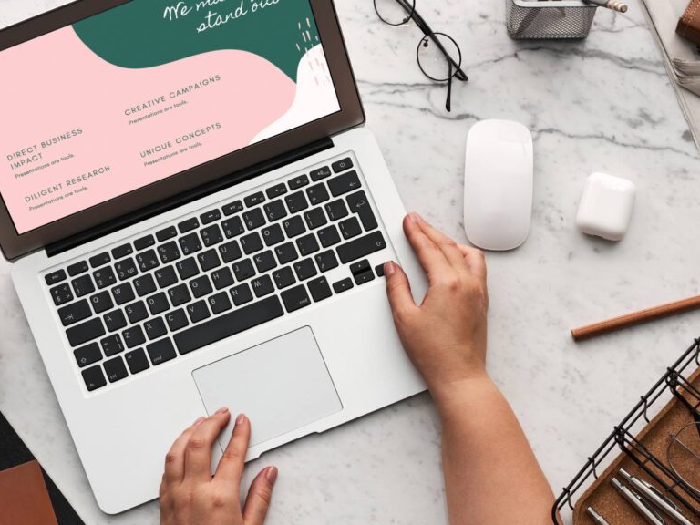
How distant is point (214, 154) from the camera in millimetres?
839

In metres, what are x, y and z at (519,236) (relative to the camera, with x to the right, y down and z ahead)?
(0.21, -0.03, 0.87)

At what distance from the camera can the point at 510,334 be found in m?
0.88

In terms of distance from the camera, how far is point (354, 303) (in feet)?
2.76

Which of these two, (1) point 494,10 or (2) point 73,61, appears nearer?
(2) point 73,61

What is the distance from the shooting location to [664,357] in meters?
0.86

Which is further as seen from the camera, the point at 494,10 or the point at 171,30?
the point at 494,10

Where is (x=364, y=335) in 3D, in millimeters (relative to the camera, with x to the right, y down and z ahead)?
(17, 86, 839)

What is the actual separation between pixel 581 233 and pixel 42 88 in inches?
25.4

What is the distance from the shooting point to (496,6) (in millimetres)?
933

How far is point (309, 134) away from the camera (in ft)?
2.78

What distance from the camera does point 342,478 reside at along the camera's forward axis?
864 mm

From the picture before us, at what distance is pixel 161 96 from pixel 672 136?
626 millimetres

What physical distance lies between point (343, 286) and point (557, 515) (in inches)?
13.5

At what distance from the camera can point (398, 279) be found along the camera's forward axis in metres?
0.82

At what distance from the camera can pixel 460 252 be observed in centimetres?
85

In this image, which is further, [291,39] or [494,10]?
[494,10]

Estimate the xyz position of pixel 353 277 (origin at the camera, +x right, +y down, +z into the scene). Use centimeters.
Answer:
(0, 2, 84)

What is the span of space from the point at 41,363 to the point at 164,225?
0.24m

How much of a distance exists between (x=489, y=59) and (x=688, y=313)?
1.33 ft

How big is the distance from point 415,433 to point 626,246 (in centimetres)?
35
